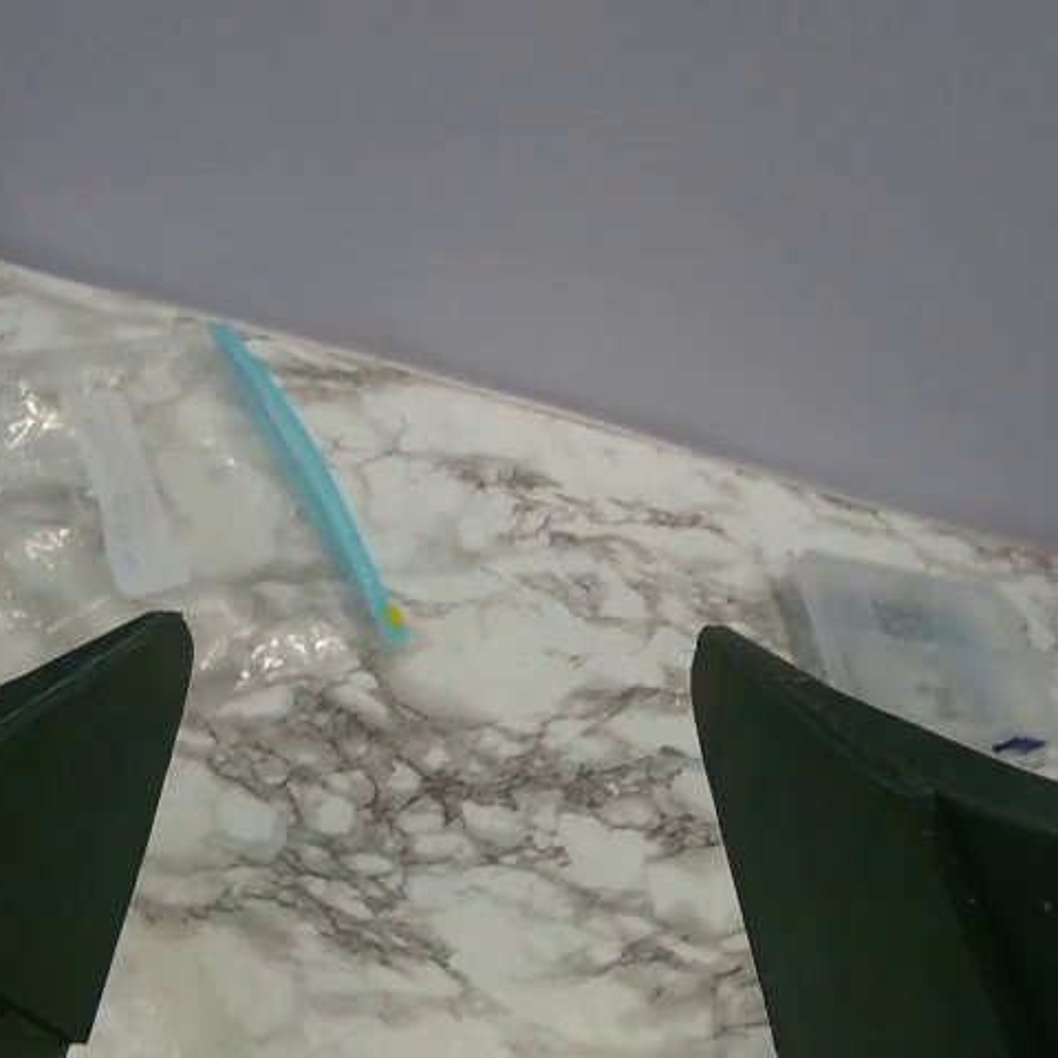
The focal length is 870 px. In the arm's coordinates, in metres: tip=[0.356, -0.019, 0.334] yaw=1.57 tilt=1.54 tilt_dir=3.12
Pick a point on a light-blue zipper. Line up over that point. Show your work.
Light-blue zipper: pixel (294, 450)
Spot straight below the gripper: (204, 993)
Offset right in the image: about -0.001 m
Offset up in the image: about 0.316 m
Image right, in the arm's axes = (cos(yaw), sin(yaw)) = (cos(1.57), sin(1.57)) = (0.001, 1.000)
Image up, in the arm's axes = (-sin(yaw), cos(yaw)) = (-1.000, 0.001)
Move = offset right * image right + offset up * image up = -0.001 * (0.001, 1.000) + 0.316 * (-1.000, 0.001) = (-0.316, -0.001) m
Target = tip + move = (0.356, -0.019) + (-0.316, -0.001) = (0.040, -0.020) m
Distance to move = sqrt((-0.316)^2 + (-0.001)^2) = 0.316 m
Lined up to begin with (within 0.02 m)? 0.316 >= 0.02, so no
